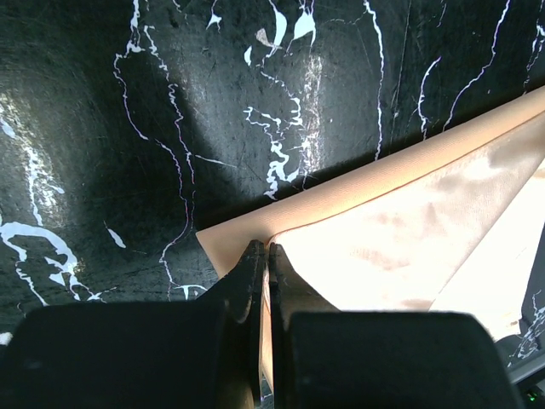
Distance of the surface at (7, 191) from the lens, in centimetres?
10.8 cm.
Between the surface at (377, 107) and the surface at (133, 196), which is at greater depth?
The surface at (377, 107).
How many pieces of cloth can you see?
I can see one piece of cloth.
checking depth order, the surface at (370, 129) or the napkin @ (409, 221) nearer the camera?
The surface at (370, 129).
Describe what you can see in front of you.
A piece of pale peach fabric lies on a black surface with white, marble-like veins. My dark gripper fingers reach in from the bottom of the view, with their tips at the cloth near one of its corners.
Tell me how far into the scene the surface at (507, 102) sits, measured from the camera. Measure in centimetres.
18.4 cm.
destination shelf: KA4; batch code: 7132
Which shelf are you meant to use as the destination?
The destination shelf is KA4.
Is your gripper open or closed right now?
My gripper is closed, or very nearly so, with its fingertips together.
